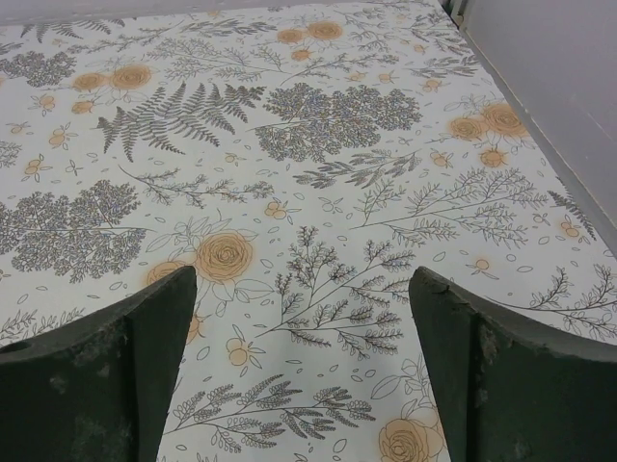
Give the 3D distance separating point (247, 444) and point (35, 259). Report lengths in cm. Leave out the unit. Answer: 19.5
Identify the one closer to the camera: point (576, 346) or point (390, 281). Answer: point (576, 346)
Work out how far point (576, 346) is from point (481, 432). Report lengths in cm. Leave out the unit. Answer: 3.5
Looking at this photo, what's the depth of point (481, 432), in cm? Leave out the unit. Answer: 9.2
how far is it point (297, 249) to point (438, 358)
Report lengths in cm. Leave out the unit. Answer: 15.8
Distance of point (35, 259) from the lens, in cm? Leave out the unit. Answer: 26.2
